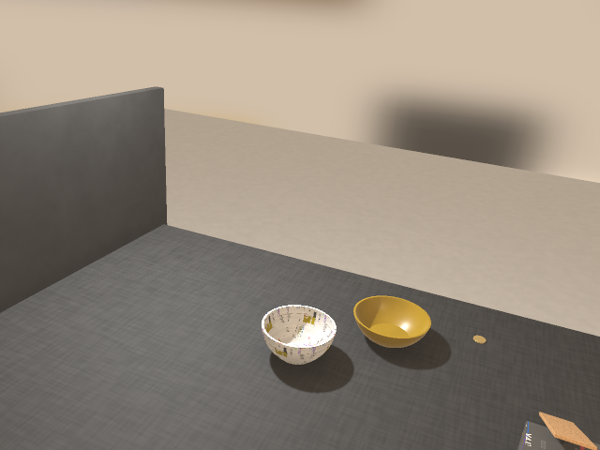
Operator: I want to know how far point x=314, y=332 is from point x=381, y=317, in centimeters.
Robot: 13.1
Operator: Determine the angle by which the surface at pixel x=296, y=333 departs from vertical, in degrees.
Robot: 41
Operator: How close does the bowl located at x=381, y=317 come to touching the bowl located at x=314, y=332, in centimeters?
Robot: 4.4
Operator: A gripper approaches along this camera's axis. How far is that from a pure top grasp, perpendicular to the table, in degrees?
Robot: 67
